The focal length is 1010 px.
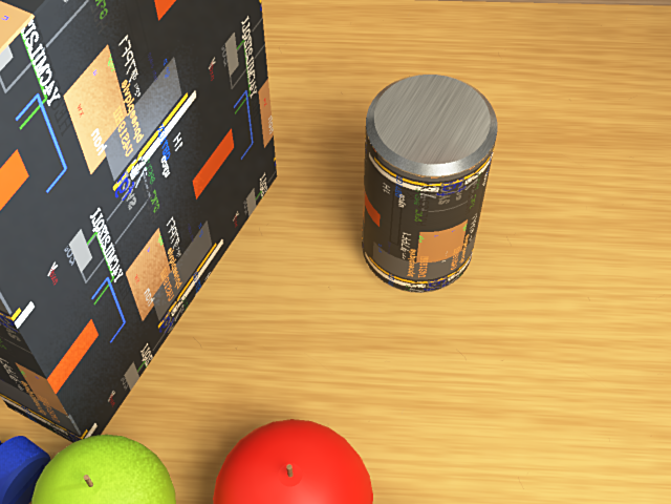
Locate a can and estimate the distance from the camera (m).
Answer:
[425,180], 0.496 m

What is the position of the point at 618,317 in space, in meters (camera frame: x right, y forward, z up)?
(0.162, 0.585, -0.038)

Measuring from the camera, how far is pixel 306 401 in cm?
55.8

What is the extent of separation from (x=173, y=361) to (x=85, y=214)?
0.158 m

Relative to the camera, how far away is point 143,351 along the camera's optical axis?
55.4cm

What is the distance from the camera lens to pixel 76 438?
531 mm

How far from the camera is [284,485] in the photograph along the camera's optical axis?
0.458 meters

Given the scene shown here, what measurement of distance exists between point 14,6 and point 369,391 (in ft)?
0.977

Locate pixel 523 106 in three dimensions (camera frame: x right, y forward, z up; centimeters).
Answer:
(12.4, 66.9, 9.5)

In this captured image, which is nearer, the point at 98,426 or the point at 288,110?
the point at 98,426

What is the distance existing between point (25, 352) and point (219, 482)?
0.111 meters

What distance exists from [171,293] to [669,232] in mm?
300

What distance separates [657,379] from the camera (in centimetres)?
56.4

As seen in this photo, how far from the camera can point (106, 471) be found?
0.470 m

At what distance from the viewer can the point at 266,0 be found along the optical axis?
28.48 inches

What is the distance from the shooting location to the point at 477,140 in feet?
1.639
